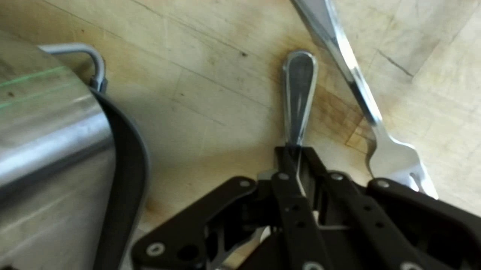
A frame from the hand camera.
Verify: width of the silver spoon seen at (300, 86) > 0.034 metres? No.
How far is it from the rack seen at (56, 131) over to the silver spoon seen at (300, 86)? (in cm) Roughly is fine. Approximately 12 centimetres.
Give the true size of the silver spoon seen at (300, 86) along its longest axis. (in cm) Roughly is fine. I'd guess 5 centimetres.
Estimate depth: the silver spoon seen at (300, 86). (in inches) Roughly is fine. 6 inches from the camera.
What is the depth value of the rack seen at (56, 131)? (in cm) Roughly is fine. Its depth is about 10 centimetres.
